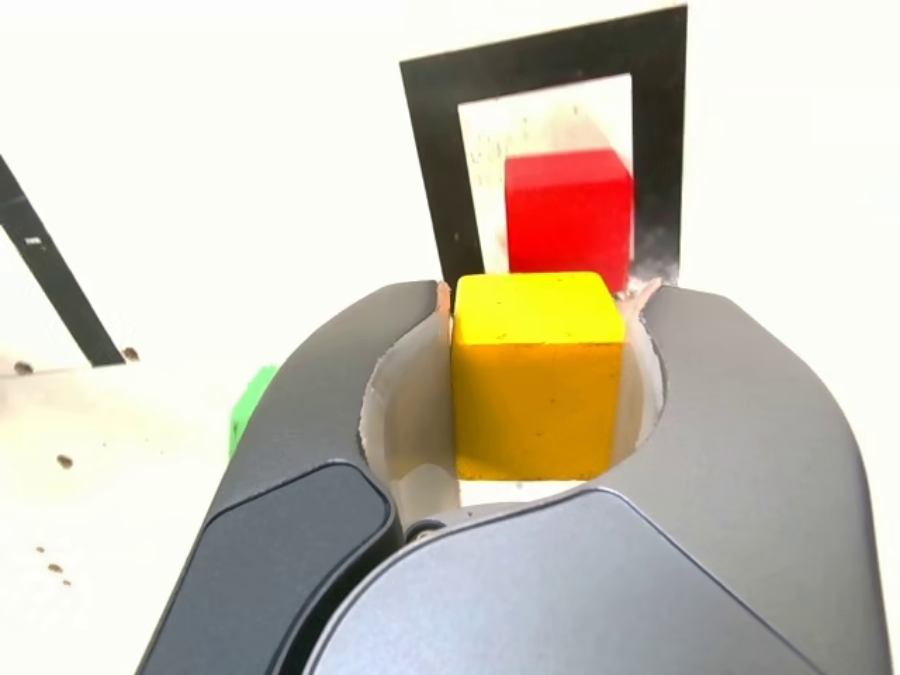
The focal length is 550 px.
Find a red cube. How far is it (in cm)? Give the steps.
Position in the image: (570, 215)
Endpoints: (506, 220), (632, 220)
Size in pixels = 632 − 506 = 126 px
True size ≈ 4.0 cm
Distance = focal length × true size ÷ size in pixels = 550 × 4.0 ÷ 126 = 17.5 cm
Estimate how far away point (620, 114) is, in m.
0.20
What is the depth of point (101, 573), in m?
0.38
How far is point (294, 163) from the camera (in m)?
0.21
